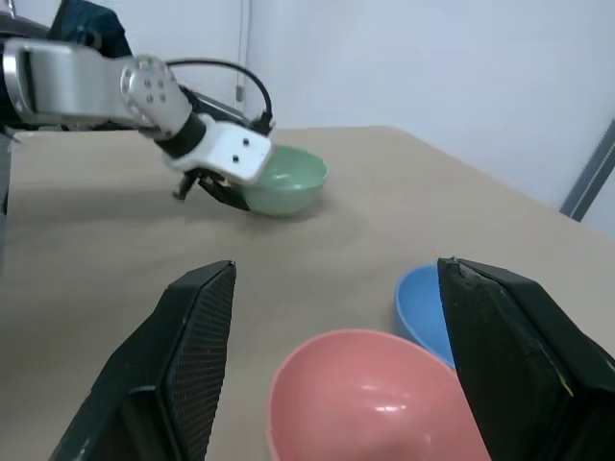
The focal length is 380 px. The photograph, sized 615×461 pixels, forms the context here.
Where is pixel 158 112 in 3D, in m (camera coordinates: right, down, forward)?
(-0.121, -0.098, 0.315)

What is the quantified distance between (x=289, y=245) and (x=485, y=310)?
0.353 meters

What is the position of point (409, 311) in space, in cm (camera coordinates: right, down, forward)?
(8.9, 6.8, 31.4)

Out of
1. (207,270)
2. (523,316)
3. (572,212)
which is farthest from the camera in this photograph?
(572,212)

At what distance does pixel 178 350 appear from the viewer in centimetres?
6.2

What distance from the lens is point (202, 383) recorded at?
72 millimetres

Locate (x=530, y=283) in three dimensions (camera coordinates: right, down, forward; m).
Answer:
(0.044, 0.010, 0.073)

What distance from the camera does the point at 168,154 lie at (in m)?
0.359

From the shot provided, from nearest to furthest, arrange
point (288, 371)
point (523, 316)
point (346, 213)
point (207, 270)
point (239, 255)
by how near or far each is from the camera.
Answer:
point (523, 316), point (207, 270), point (288, 371), point (239, 255), point (346, 213)

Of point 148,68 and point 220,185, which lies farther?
point 220,185

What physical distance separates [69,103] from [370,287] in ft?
0.997

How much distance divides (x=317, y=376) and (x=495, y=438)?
19.2 centimetres

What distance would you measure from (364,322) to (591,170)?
72.8 centimetres

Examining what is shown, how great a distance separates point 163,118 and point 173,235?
12.7 cm

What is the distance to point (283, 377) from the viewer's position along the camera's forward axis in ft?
0.738

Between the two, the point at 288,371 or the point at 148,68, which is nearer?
the point at 288,371

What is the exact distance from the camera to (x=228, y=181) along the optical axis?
16.60 inches

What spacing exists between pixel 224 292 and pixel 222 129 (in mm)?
301

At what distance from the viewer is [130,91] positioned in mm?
294

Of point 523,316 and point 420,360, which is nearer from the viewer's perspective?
point 523,316

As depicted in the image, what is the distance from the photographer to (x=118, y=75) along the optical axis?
0.956 feet

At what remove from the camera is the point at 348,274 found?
1.311ft

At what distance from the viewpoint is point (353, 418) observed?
0.251m
